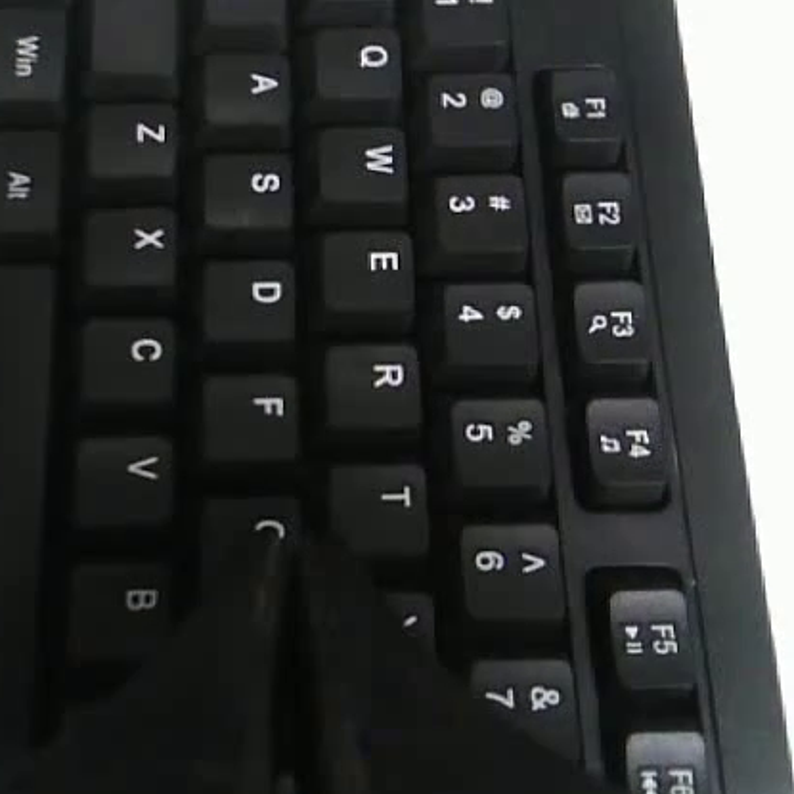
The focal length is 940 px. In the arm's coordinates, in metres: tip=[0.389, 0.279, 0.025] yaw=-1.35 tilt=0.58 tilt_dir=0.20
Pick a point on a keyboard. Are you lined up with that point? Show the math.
Keyboard: at (234, 249)
Spot straight below the gripper: (284, 643)
Offset right in the image ≈ -0.009 m
Offset up in the image ≈ 0.062 m
Image right, in the arm's axes = (cos(yaw), sin(yaw)) = (cos(-1.35), sin(-1.35)) = (0.219, -0.976)
Image up, in the arm's axes = (-sin(yaw), cos(yaw)) = (0.976, 0.219)
Move = offset right · image right + offset up · image up = -0.009 · (0.219, -0.976) + 0.062 · (0.976, 0.219) = (0.059, 0.022) m
Goal = tip + move = (0.389, 0.279) + (0.059, 0.022) = (0.448, 0.301) m
Length of the move = √(0.059² + 0.022²) = 0.063 m
Lined up (within 0.02 m)? 0.063 ≥ 0.02, so no
